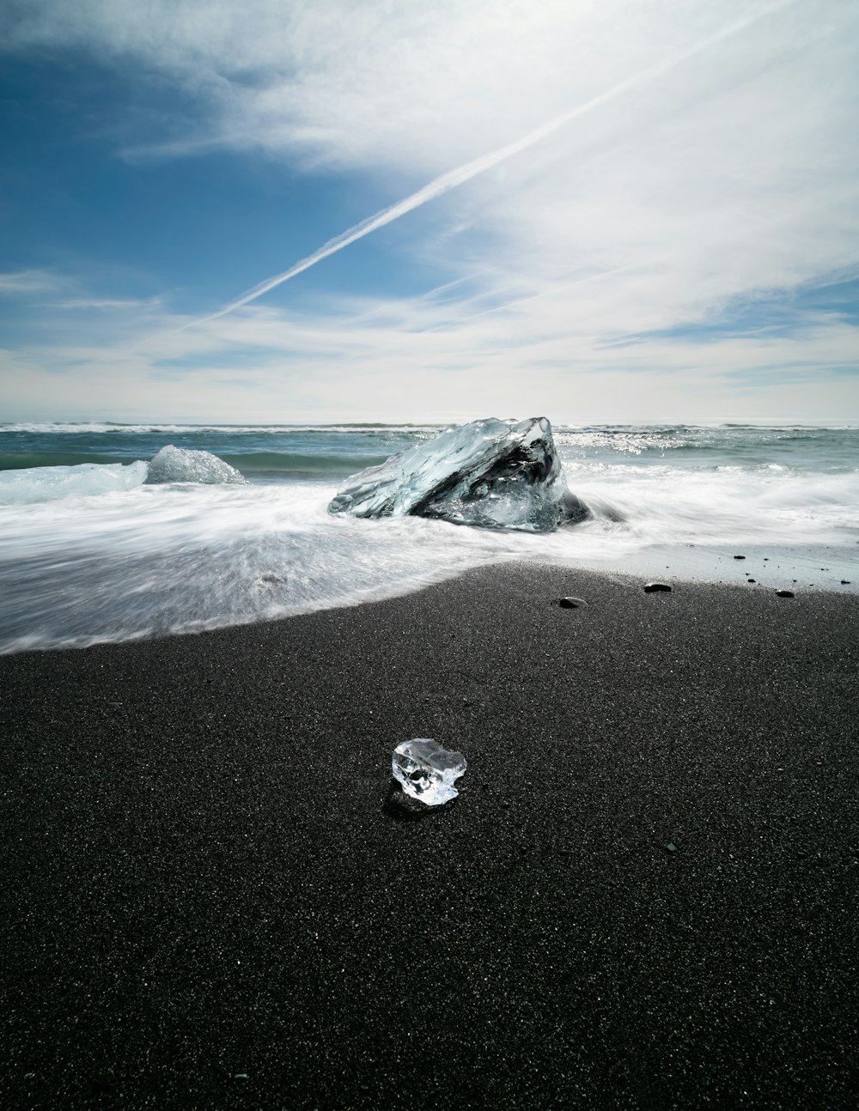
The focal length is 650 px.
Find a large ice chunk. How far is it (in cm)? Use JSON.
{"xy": [470, 479], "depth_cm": 429.5}
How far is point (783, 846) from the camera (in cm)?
137.3
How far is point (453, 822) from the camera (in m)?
1.427
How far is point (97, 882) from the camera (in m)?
1.311
